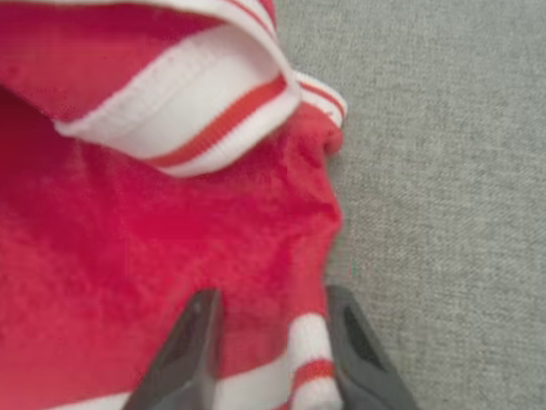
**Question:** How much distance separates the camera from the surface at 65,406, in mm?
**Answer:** 93 mm

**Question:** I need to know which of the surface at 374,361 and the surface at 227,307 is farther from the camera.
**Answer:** the surface at 227,307

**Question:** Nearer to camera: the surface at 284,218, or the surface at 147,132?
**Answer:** the surface at 147,132

